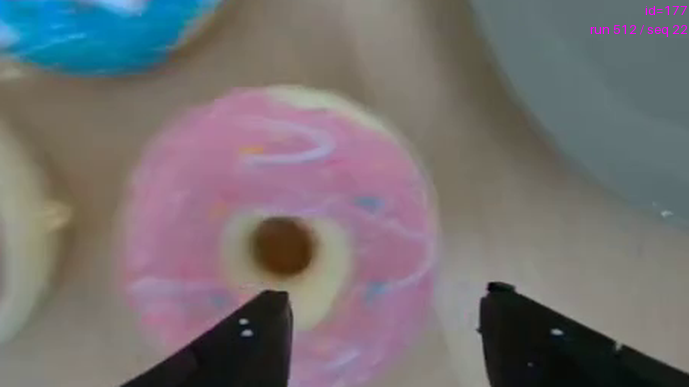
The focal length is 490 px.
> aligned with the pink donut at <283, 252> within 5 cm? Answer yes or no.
yes
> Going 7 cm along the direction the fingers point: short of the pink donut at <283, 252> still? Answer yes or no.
no
